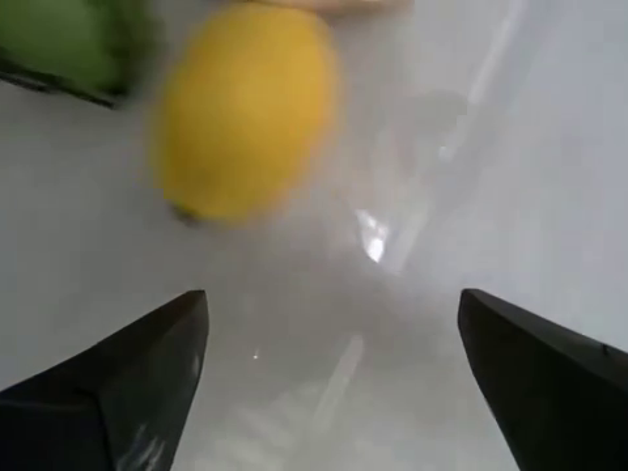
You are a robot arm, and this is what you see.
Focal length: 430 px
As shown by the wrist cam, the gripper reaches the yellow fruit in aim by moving up.
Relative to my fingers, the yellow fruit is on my left.
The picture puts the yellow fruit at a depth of 114 mm.
